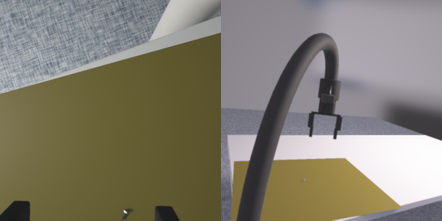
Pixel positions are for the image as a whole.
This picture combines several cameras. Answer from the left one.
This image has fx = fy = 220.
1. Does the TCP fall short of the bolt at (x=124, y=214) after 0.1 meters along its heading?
yes
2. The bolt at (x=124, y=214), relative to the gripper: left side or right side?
right
